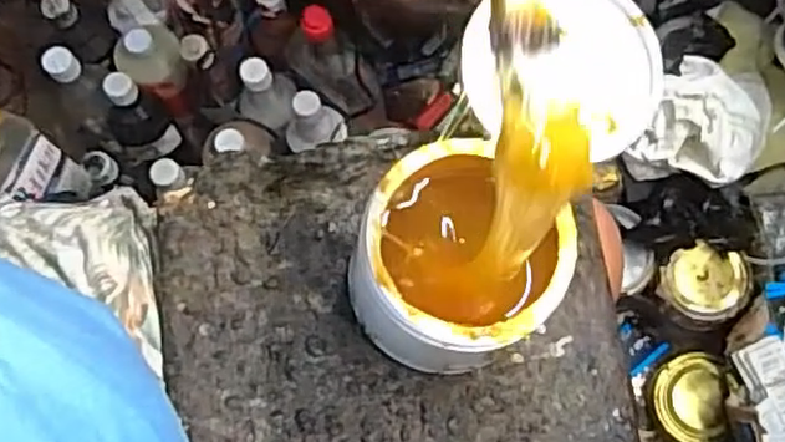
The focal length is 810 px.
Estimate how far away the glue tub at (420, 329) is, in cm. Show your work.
Endpoints: (462, 138), (462, 374)
Physical span ≈ 12.3 cm
Span in the image = 374 − 138 = 236 px
Depth = focal length × physical span / span in the image = 810 × 12.3 / 236 = 42.2 cm
